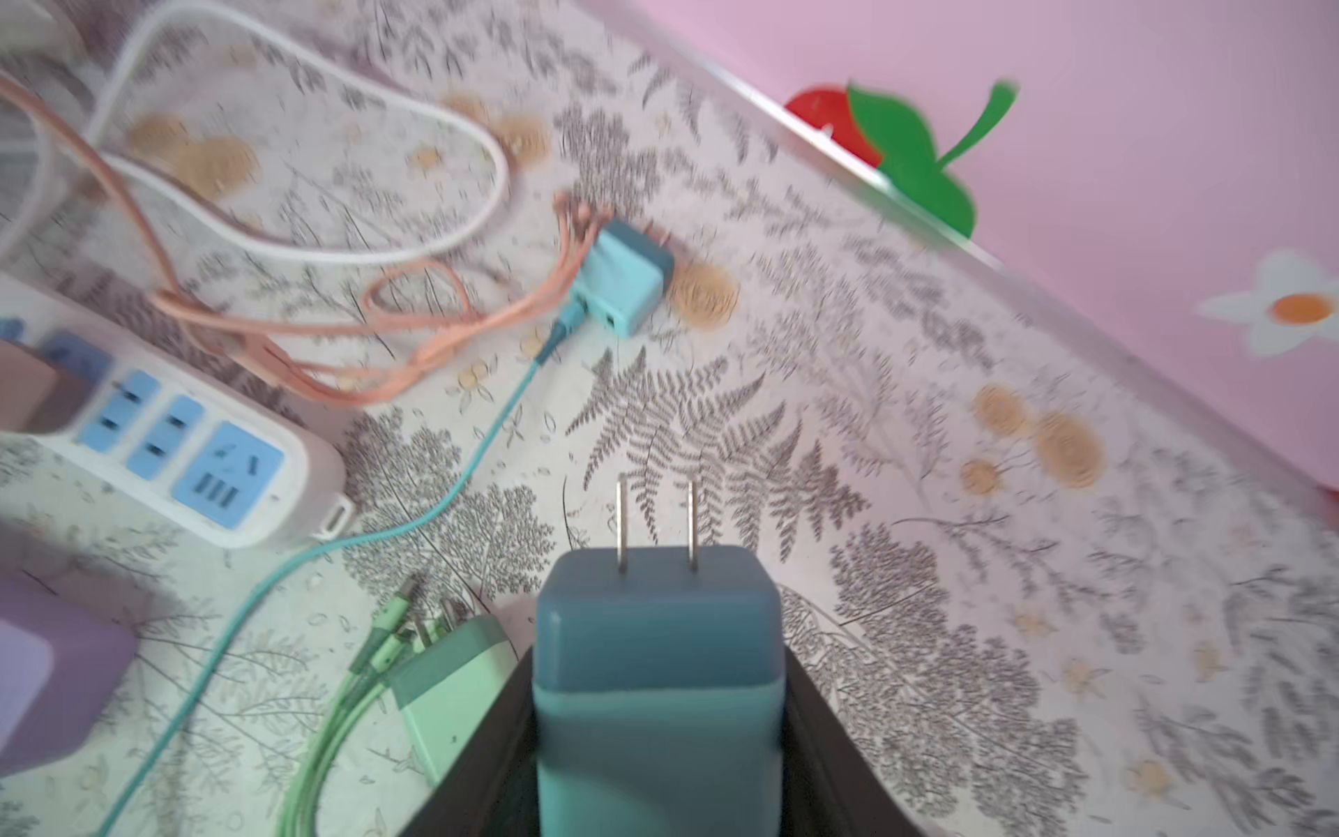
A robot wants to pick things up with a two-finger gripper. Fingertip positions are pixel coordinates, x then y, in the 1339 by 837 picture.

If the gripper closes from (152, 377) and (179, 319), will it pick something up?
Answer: No

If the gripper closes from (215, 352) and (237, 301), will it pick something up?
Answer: Yes

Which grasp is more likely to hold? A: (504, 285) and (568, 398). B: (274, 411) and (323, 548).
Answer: A

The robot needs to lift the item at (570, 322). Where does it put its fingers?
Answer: [[547, 252], [608, 372]]

